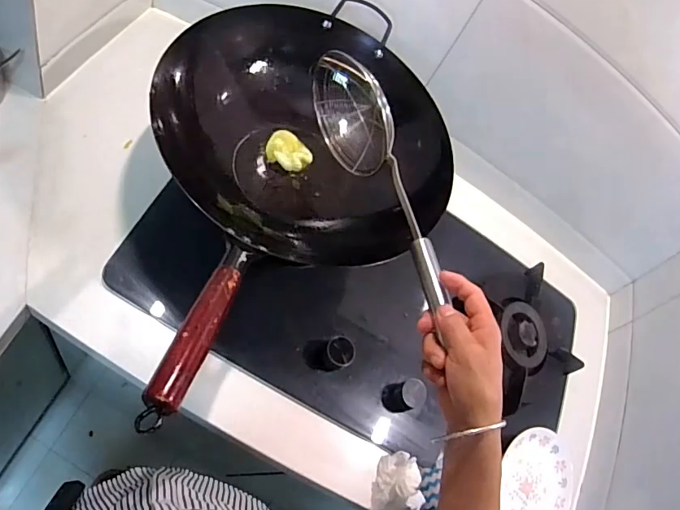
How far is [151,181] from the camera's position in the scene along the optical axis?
27.50 inches

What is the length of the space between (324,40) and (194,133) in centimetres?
30.5

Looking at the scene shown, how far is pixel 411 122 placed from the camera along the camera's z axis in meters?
0.62

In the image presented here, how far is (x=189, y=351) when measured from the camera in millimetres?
389

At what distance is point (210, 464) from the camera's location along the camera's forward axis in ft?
3.86

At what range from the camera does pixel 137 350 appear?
22.04 inches

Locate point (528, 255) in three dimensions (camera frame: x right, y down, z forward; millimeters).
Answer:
(369, 1, 917)

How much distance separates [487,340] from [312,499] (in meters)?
1.02

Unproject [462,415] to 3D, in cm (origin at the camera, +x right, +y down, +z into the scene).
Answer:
(10.5, 12.6, 38.0)

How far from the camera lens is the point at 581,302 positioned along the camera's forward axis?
944mm

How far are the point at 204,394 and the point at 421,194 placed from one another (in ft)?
1.11

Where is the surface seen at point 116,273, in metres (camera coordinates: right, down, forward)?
(-0.284, 0.025, 0.591)

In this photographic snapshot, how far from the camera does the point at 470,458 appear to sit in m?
0.38

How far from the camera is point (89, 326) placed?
1.796 feet

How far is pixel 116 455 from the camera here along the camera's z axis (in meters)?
1.15
